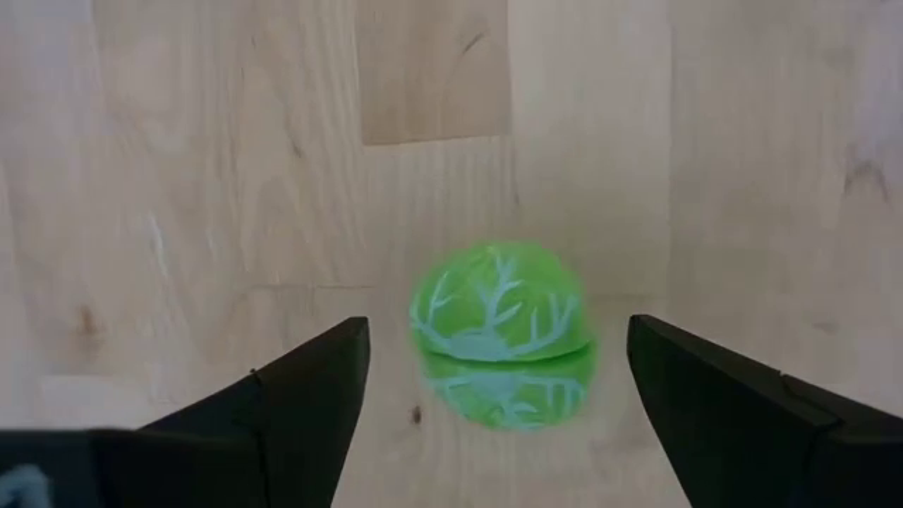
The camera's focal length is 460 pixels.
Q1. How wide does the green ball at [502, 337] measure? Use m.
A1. About 0.043 metres

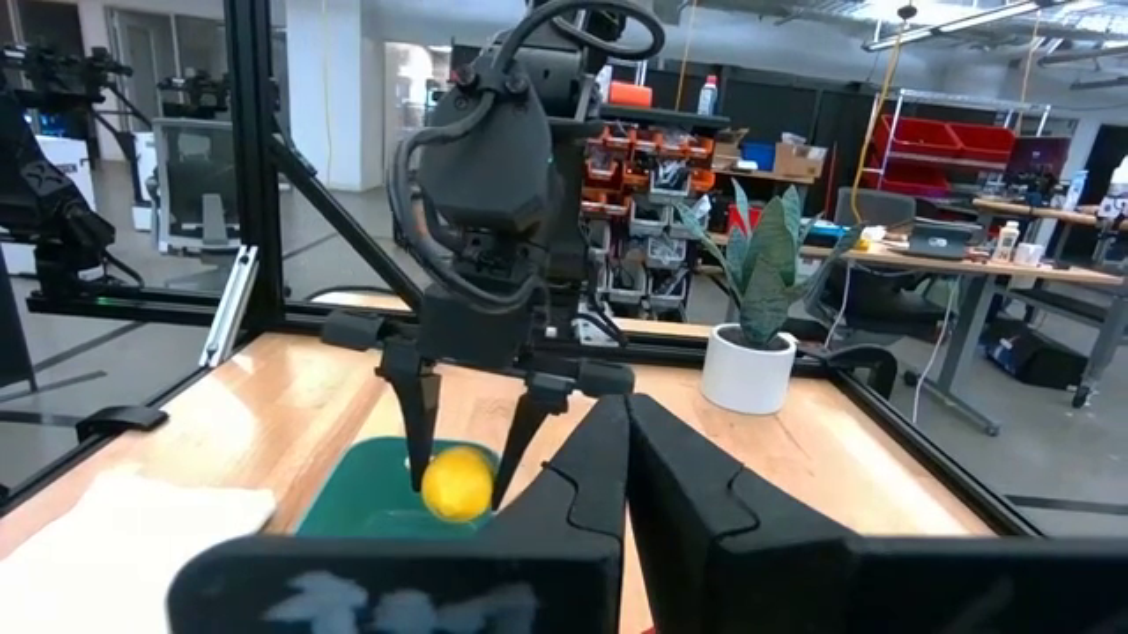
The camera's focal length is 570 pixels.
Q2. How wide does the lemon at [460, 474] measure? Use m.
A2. About 0.040 metres

